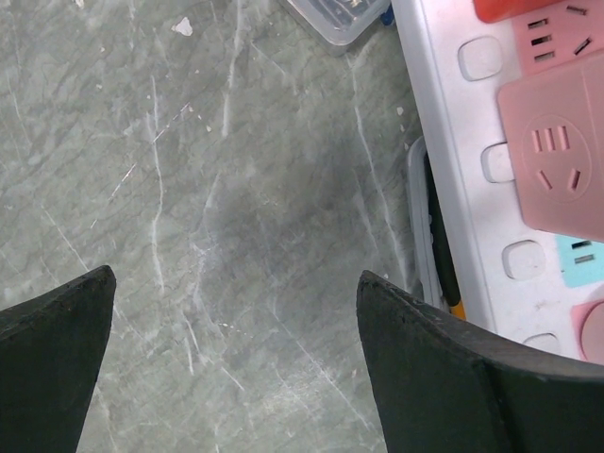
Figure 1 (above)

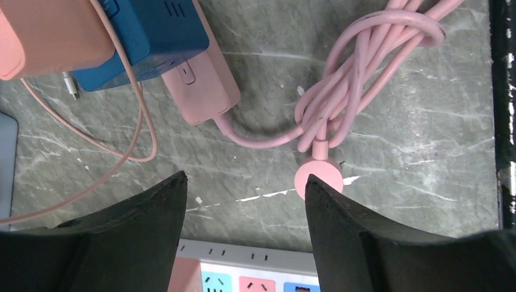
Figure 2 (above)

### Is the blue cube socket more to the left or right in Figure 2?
Left

